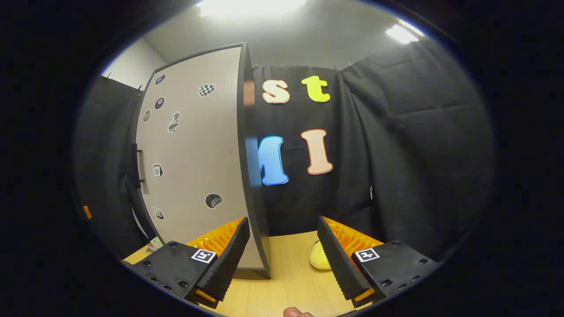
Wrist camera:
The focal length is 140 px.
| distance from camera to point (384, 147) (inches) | 22.5 |
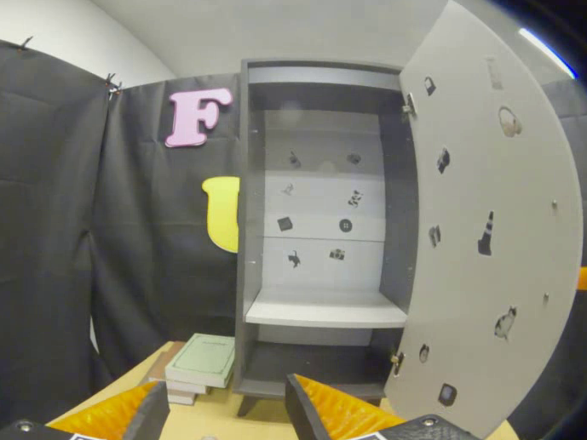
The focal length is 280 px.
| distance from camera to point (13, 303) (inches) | 19.7 |
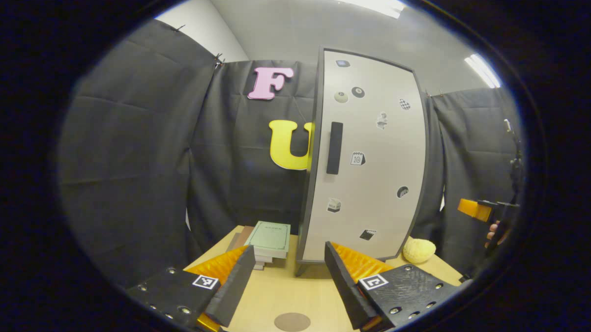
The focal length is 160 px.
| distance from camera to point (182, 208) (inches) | 29.1 |
